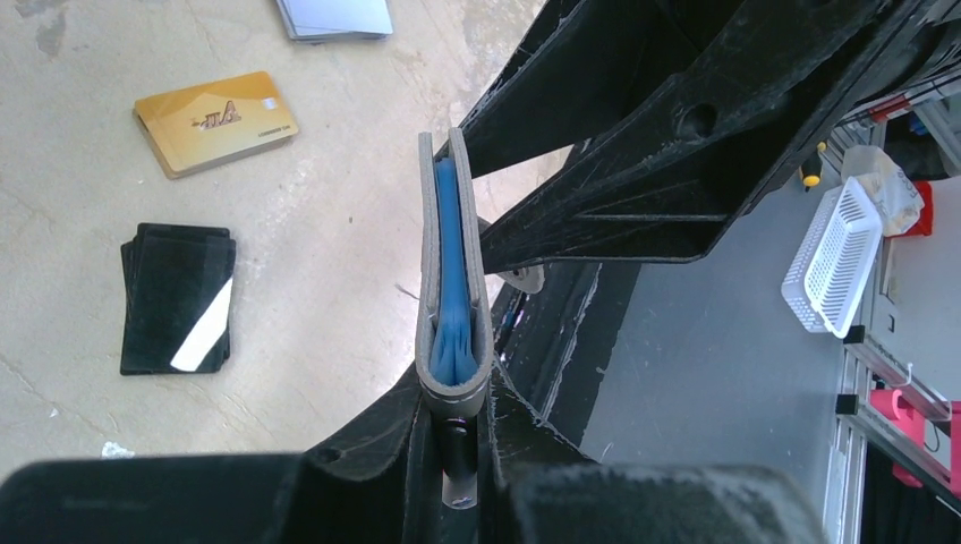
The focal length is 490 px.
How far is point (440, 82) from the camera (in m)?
0.469
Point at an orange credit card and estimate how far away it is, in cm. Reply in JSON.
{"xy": [218, 121], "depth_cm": 35.0}
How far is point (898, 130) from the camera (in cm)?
108.0
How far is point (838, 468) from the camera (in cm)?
65.2
